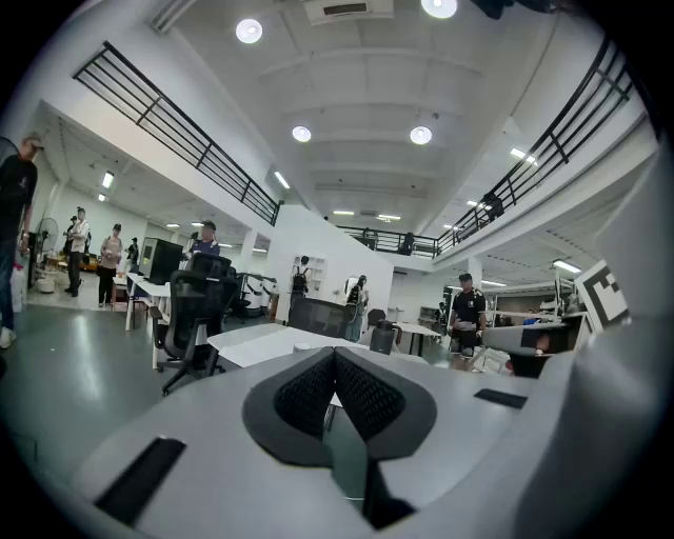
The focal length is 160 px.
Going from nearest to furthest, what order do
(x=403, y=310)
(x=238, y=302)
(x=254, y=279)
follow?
(x=238, y=302) → (x=254, y=279) → (x=403, y=310)

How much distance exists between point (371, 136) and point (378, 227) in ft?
11.572

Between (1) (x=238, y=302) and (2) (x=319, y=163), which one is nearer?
(1) (x=238, y=302)

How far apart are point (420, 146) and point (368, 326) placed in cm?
552.7

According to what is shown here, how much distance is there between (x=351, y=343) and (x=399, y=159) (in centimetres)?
576.7

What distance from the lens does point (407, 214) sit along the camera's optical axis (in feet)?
21.066

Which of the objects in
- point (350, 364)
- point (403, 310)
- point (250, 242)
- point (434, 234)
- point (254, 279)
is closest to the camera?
point (350, 364)

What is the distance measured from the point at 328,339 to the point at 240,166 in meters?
4.677

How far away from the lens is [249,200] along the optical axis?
12.225 feet

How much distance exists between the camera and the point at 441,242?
4.915m

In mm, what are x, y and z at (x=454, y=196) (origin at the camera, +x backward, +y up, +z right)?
(-4046, 2381, 3777)

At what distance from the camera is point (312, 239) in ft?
14.961

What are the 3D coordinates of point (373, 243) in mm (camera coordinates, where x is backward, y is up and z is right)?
(-5701, 1027, 1421)

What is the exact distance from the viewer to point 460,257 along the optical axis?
3.460 metres

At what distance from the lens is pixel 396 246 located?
18.167 feet

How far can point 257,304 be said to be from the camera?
363.7 centimetres

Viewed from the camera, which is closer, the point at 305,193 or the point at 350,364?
the point at 350,364

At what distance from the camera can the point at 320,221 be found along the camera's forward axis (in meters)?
4.653

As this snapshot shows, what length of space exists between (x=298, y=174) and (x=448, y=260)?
5968 mm

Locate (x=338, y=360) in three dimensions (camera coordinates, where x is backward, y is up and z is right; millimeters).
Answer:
(-95, -58, 3)

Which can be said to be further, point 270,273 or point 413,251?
point 413,251

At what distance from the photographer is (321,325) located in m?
1.162

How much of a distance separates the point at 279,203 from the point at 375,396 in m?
6.036
